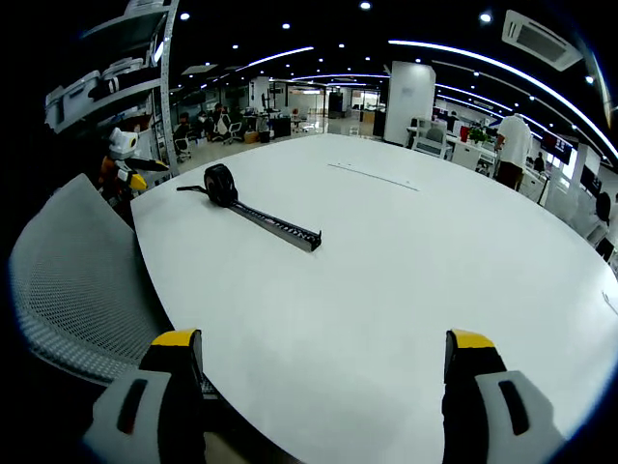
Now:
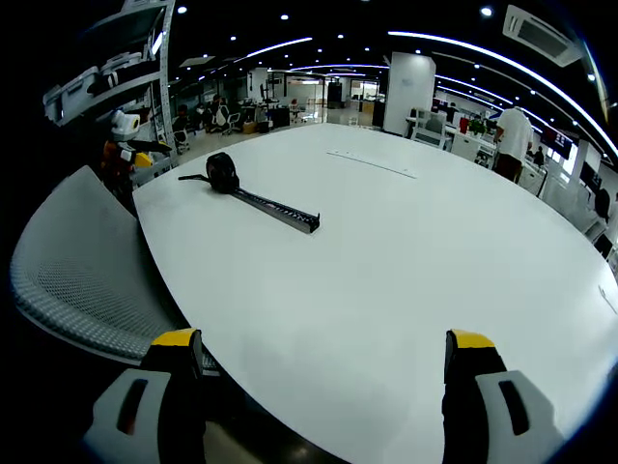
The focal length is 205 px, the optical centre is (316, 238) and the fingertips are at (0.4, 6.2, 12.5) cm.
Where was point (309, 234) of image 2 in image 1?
[310, 253]
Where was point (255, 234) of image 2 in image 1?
[253, 252]
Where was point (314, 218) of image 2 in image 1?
[315, 236]
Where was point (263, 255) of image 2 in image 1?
[261, 275]
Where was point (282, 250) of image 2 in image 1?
[281, 270]
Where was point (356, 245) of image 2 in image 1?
[359, 262]
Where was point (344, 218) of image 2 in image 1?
[346, 233]
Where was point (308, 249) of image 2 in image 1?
[308, 268]
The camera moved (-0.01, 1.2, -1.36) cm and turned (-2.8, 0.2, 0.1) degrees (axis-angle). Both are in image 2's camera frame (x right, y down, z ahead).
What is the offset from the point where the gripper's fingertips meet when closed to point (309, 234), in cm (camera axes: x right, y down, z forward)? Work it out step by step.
Same point in image 1: (310, 253)
Lens distortion: small
Without the rotation = (310, 253) rotated by (2.8, -0.2, -0.1) degrees = (309, 243)
Shift in y = 243 − 234 = 9 px, too small to triangulate
Depth ≈ 32.4 cm
Right of the camera ≈ -1.0 cm
Down from the camera ≈ -0.5 cm
From the fingertips = (right, down, depth) − fingertips = (-1.0, -0.5, 32.4) − (0.4, 6.2, 12.5) = (-1.4, -6.7, 19.9) cm
Would the fingertips close on that exact spot? no
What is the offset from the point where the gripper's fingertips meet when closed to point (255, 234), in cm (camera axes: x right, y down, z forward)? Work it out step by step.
Same point in image 1: (253, 252)
Lens distortion: small
Without the rotation = (253, 252) rotated by (2.8, -0.2, -0.1) degrees = (252, 242)
Shift in y = 242 − 234 = 8 px, too small to triangulate
Depth ≈ 32.4 cm
Right of the camera ≈ -9.9 cm
Down from the camera ≈ -0.6 cm
From the fingertips = (right, down, depth) − fingertips = (-9.9, -0.6, 32.4) − (0.4, 6.2, 12.5) = (-10.3, -6.8, 19.9) cm
Would the fingertips close on that exact spot? no
